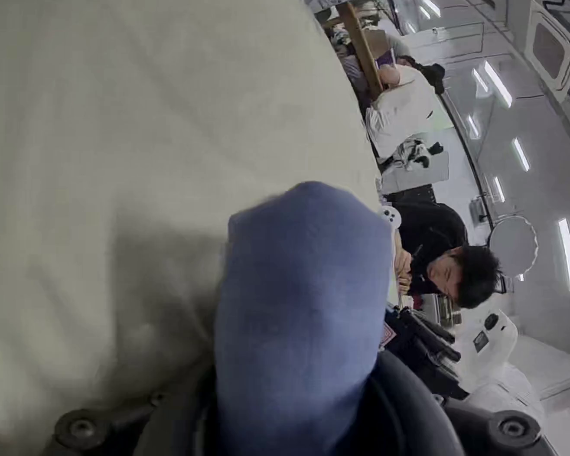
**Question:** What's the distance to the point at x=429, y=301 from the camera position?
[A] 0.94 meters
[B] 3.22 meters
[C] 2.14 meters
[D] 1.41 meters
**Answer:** B

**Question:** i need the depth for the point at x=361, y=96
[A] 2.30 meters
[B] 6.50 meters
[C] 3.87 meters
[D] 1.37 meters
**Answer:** D

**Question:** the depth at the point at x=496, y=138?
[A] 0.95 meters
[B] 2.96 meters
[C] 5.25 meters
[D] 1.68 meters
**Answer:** C

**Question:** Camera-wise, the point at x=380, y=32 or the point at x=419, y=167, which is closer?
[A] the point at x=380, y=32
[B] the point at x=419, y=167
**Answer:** A

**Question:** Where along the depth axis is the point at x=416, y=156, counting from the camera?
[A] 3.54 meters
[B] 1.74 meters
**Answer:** A

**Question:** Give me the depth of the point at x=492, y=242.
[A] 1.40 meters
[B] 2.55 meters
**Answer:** B

